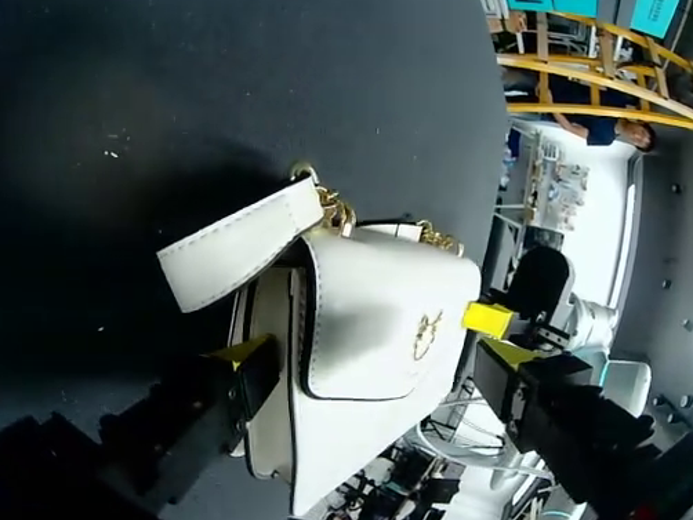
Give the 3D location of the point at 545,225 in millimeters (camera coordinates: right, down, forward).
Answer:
(3232, -525, 3939)

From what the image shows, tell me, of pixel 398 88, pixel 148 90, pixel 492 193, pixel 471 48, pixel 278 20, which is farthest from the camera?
pixel 492 193

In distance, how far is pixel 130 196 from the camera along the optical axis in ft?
0.24

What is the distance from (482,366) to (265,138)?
0.13m

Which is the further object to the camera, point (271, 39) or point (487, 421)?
point (487, 421)

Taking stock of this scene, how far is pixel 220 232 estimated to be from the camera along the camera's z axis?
2.84 inches

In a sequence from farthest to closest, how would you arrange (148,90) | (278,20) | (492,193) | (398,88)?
(492,193) > (398,88) > (278,20) > (148,90)

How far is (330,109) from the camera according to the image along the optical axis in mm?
138

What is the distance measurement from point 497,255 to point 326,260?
1.06 m

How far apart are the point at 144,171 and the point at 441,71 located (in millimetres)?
271

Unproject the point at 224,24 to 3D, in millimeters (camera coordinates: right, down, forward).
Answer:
(-49, -87, 76)

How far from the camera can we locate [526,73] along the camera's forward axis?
1406 millimetres

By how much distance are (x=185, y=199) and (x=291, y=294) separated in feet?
0.17

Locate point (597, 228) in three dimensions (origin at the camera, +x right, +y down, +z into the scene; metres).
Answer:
(3.992, -0.445, 3.395)

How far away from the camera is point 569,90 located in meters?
1.23

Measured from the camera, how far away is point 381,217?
0.679 ft

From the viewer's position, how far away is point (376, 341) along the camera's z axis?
124 millimetres

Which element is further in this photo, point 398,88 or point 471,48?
point 471,48

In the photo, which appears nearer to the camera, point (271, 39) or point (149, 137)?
point (149, 137)

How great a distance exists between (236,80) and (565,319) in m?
0.39

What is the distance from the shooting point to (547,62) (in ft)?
2.84

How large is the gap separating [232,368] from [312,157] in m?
0.10

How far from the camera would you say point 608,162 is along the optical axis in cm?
322.5
